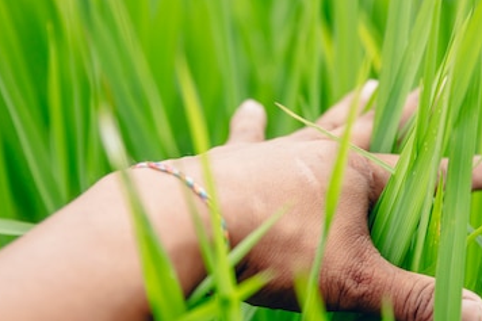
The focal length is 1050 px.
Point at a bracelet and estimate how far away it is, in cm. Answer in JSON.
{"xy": [190, 186], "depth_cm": 48.6}
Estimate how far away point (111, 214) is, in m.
0.458
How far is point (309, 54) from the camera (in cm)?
69.9
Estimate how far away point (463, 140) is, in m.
0.460
